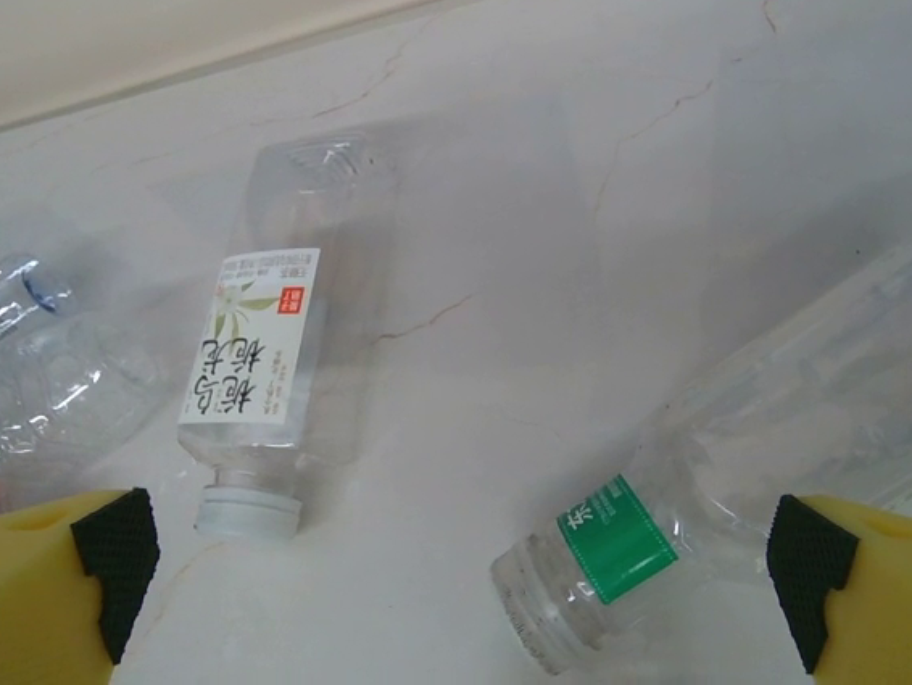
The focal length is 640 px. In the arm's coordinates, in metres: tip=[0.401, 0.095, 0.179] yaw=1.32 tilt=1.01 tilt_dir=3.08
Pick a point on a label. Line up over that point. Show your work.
Label: pixel (614, 540)
Spot straight below the gripper: (574, 590)
Error right in the picture ≈ 0.014 m
Error up in the picture ≈ 0.014 m
Picture right, in the arm's axes = (cos(yaw), sin(yaw)) = (cos(1.32), sin(1.32)) = (0.248, 0.969)
Picture up, in the arm's axes = (-sin(yaw), cos(yaw)) = (-0.969, 0.248)
Move = error right × picture right + error up × picture up = 0.014 × (0.248, 0.969) + 0.014 × (-0.969, 0.248) = (-0.010, 0.017) m
New position = tip + move = (0.401, 0.095) + (-0.010, 0.017) = (0.391, 0.112) m
Length of the move = √((-0.010)² + 0.017²) = 0.01972 m
Lined up to begin with (within 0.02 m)? 0.01972 < 0.02, so yes
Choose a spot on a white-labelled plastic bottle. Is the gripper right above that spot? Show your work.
White-labelled plastic bottle: pixel (306, 253)
Spot straight below the gripper: (574, 590)
Error right in the picture ≈ -0.106 m
Error up in the picture ≈ 0.139 m
Picture right, in the arm's axes = (cos(yaw), sin(yaw)) = (cos(1.32), sin(1.32)) = (0.248, 0.969)
Picture up, in the arm's axes = (-sin(yaw), cos(yaw)) = (-0.969, 0.248)
Move = error right × picture right + error up × picture up = -0.106 × (0.248, 0.969) + 0.139 × (-0.969, 0.248) = (-0.161, -0.068) m
New position = tip + move = (0.401, 0.095) + (-0.161, -0.068) = (0.240, 0.027) m
Length of the move = √((-0.161)² + (-0.068)²) = 0.175 m
Lined up (within 0.02 m)? 0.175 ≥ 0.02, so no
